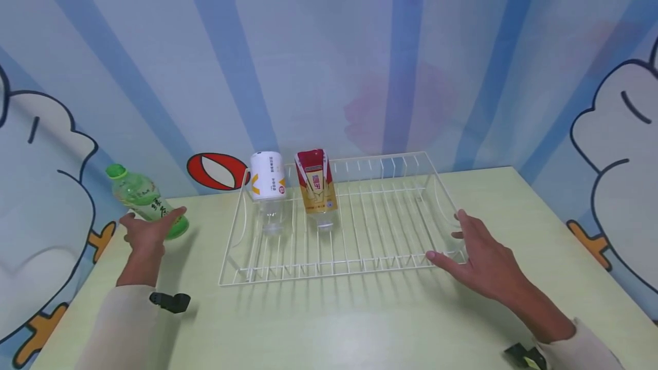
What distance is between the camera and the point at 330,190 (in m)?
0.513

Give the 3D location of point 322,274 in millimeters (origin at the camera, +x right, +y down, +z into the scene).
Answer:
(-14, 190, 516)

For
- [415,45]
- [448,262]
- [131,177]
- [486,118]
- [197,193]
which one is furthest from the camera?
[197,193]

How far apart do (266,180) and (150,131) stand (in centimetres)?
26.0

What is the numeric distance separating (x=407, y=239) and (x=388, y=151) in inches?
8.78

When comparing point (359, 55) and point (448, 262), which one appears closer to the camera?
point (448, 262)

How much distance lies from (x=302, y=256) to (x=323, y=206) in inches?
5.15

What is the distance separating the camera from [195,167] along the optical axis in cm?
61.3

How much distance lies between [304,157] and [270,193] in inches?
3.97

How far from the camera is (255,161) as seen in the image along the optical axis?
527 millimetres

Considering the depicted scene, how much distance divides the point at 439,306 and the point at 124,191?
62.8 cm

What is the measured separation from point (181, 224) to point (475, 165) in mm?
737

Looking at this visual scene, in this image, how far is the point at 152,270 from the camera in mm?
429

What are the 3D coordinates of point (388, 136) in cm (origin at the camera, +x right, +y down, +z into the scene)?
(12.9, -11.8, 58.5)

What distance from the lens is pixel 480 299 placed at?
1.514ft

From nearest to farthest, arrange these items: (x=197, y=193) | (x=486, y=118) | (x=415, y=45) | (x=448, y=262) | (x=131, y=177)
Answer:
(x=448, y=262) → (x=415, y=45) → (x=131, y=177) → (x=486, y=118) → (x=197, y=193)

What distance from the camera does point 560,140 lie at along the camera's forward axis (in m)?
0.539

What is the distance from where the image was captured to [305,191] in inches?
20.19

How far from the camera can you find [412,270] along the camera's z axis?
507mm

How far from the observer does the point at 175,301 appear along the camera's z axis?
1.412ft

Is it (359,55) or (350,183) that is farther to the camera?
(350,183)

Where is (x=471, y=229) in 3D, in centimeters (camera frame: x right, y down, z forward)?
(22.0, 7.6, 41.3)

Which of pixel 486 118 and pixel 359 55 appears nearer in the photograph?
pixel 359 55
